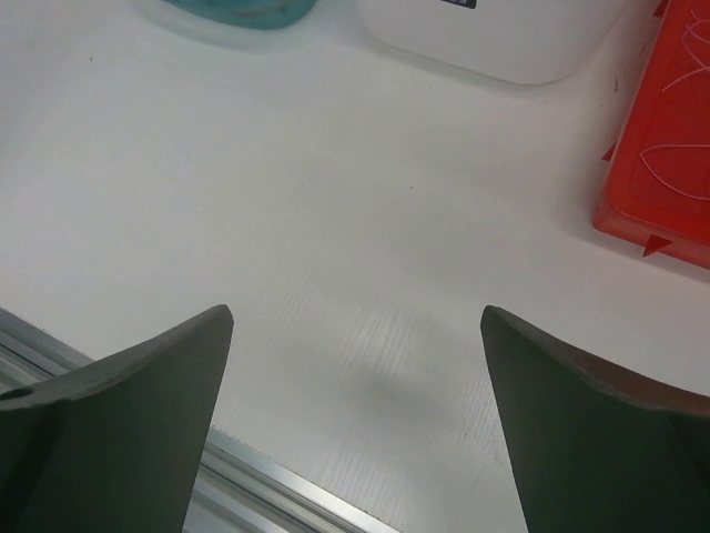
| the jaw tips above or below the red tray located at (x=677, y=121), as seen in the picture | below |
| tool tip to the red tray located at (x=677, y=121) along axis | 24 cm |
